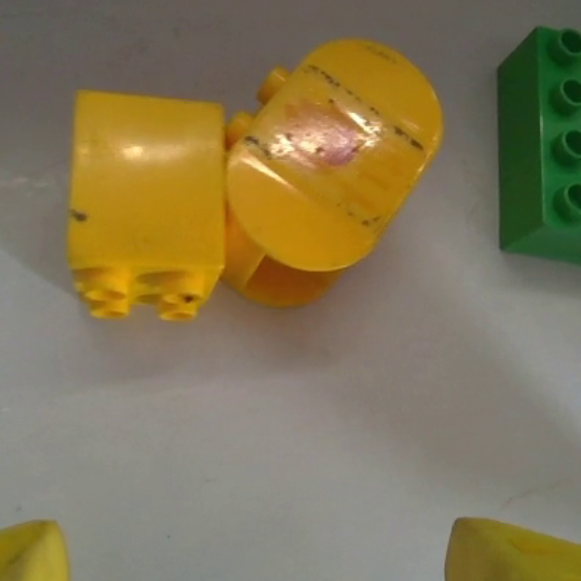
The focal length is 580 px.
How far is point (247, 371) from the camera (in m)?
0.147
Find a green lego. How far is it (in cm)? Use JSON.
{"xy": [567, 107], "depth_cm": 15.8}
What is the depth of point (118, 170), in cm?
11.8
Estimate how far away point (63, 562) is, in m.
0.093
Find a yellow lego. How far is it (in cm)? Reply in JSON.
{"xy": [147, 170], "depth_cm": 11.9}
